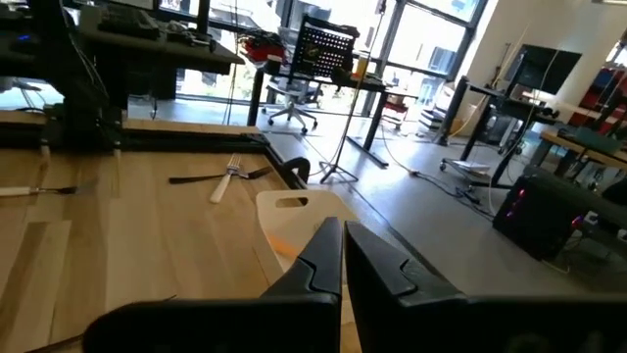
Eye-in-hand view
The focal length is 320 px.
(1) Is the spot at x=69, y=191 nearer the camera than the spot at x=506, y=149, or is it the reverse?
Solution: spot at x=69, y=191
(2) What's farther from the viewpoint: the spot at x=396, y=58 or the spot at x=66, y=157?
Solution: spot at x=396, y=58
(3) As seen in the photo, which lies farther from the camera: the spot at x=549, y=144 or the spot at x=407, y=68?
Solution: spot at x=407, y=68
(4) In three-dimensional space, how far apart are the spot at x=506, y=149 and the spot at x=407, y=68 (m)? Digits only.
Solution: 1.92
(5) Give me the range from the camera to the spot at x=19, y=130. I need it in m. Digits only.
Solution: 0.57
